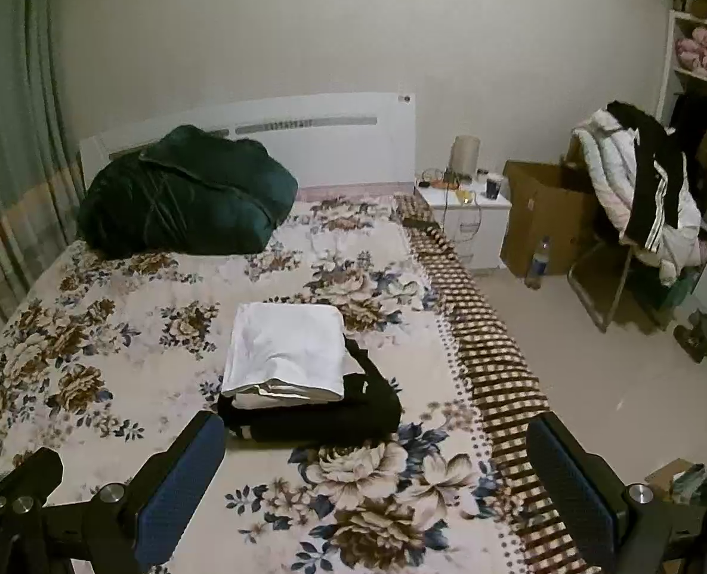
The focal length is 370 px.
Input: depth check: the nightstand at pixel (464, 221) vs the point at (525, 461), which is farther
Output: The nightstand at pixel (464, 221).
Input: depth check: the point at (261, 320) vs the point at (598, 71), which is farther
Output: The point at (598, 71).
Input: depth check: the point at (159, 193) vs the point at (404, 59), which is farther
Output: The point at (404, 59).
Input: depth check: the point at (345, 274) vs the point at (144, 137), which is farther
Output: The point at (144, 137).
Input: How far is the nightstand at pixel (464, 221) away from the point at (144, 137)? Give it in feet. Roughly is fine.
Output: About 5 ft, straight-line.
